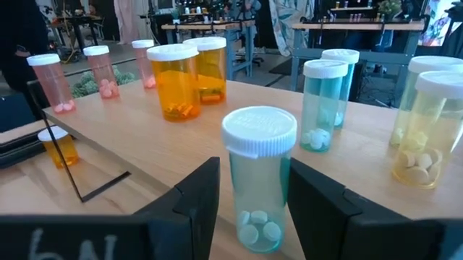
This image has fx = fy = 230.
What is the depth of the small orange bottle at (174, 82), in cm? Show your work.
Actual size ~ 3.8 cm
Edges: (156, 83), (197, 81)
Apparent size = sqrt((197 - 156)**2 + (83 - 81)**2) = 41 px
Depth = focal length * actual size / apparent size = 230 * 3.8 / 41 = 21.3 cm
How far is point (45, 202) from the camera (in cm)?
34.3
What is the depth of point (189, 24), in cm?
337.6
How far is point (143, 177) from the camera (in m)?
0.157
